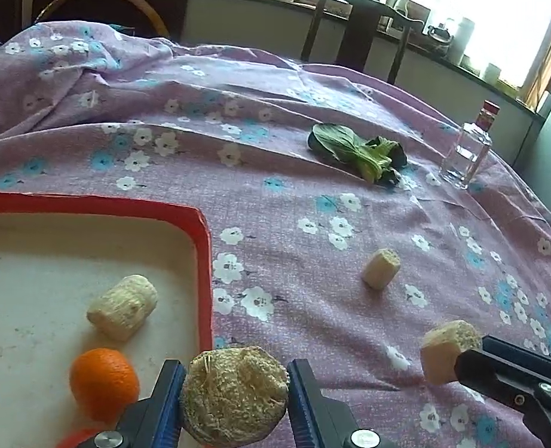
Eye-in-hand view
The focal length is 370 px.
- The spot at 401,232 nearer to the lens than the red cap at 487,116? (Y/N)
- Y
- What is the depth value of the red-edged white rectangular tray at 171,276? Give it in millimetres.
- Somewhere near 236 mm.
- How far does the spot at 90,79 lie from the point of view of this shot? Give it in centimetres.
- It's roughly 36.7 cm from the lens.
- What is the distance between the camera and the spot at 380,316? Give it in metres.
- That's 0.264 m.
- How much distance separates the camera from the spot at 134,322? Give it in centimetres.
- It's roughly 18.3 cm from the lens.
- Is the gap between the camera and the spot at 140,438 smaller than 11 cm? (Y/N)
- Y
